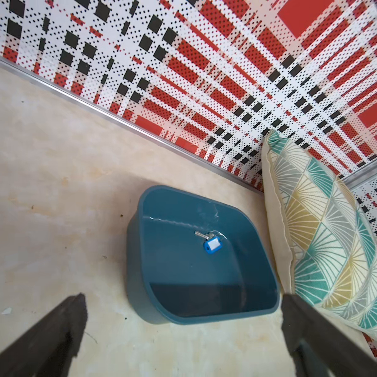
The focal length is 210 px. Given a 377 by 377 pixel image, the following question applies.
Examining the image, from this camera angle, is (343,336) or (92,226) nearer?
(343,336)

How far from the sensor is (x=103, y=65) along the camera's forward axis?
0.407 meters

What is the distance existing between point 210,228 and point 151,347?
0.213 m

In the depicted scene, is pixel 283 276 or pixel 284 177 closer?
pixel 283 276

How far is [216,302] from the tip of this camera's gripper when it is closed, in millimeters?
269

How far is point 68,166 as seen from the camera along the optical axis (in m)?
0.302

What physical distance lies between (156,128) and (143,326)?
404mm

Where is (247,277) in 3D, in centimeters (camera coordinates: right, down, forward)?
(10.5, 14.8, 38.2)

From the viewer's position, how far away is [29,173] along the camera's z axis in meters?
0.263

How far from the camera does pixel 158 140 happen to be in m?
0.528

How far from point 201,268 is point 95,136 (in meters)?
0.280

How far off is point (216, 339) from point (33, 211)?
288mm

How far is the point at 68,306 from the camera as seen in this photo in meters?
0.088

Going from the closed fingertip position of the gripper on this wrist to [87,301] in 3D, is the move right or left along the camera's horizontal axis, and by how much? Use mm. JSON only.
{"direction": "left", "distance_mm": 106}

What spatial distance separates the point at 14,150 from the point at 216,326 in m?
0.358

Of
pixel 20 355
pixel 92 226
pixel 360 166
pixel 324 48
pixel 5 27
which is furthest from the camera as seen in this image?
pixel 360 166

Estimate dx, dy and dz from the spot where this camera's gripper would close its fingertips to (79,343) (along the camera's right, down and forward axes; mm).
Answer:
(-50, 20, 5)

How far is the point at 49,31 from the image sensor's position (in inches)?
13.87

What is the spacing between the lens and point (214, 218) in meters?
0.399

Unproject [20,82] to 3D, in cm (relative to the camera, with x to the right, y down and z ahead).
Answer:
(-26.9, -15.8, 32.7)

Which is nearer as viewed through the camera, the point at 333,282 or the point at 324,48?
the point at 333,282

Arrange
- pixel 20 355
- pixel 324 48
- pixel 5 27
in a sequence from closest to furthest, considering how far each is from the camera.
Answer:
pixel 20 355, pixel 5 27, pixel 324 48

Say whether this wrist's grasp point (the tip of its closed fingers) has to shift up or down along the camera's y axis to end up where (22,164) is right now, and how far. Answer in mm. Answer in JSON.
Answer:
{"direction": "up", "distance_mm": 78}

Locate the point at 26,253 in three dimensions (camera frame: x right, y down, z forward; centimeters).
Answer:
(-16.9, 6.3, 21.6)

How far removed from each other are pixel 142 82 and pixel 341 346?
1.558 feet

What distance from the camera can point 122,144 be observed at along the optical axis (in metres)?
0.401

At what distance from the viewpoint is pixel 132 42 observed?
383mm
